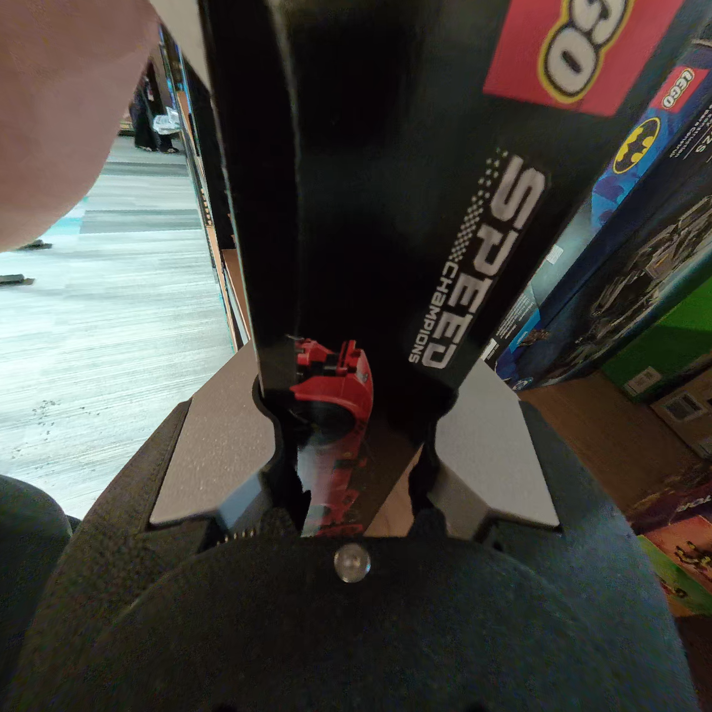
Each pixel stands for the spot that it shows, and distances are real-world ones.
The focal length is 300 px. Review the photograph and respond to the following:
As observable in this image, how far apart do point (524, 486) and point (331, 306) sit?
5.7 cm

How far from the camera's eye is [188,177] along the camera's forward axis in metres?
3.592

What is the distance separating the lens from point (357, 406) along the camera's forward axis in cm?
8.4

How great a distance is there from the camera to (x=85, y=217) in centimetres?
262.6

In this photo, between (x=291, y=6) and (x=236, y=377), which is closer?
(x=291, y=6)

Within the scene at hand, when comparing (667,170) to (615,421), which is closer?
(667,170)

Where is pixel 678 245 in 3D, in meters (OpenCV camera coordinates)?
(0.227, -0.078, 0.211)

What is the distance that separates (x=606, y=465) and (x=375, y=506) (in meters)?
0.283

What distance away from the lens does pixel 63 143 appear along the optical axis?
163mm

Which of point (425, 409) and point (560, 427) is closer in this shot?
point (425, 409)

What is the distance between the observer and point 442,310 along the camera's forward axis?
6.4 centimetres

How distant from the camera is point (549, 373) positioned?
322 mm

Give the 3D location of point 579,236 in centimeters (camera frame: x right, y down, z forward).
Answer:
(14.0, -7.5, 18.7)

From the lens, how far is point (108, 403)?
1.494 metres

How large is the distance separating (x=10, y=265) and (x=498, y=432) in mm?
3206

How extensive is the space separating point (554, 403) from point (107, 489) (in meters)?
0.386

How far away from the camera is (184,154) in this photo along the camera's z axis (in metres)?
4.079
